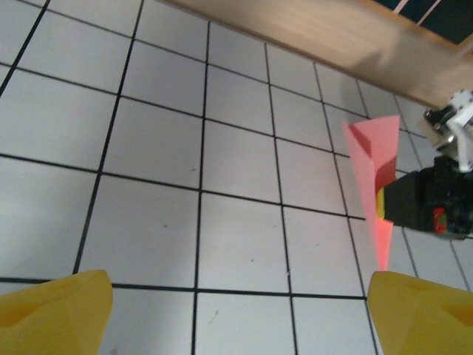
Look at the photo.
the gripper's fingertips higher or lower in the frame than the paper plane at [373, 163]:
Lower.
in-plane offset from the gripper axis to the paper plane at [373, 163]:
15.5 centimeters to the right, 5.8 centimeters down.
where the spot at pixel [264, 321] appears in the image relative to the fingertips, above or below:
Below.
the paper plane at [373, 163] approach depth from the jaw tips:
23.7 centimeters.
